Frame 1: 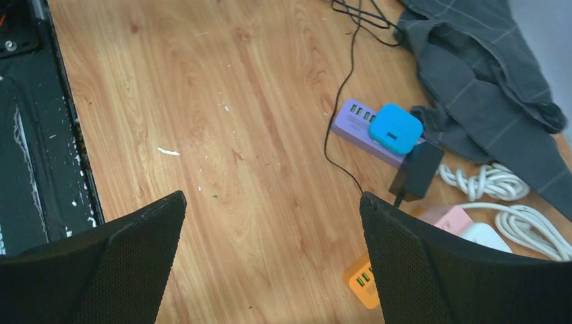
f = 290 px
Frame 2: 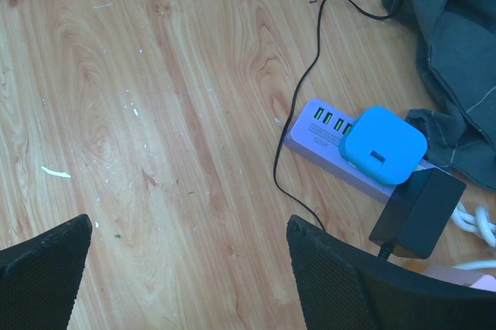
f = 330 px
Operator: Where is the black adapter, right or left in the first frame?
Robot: Right.
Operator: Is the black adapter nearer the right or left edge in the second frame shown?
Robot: Right.
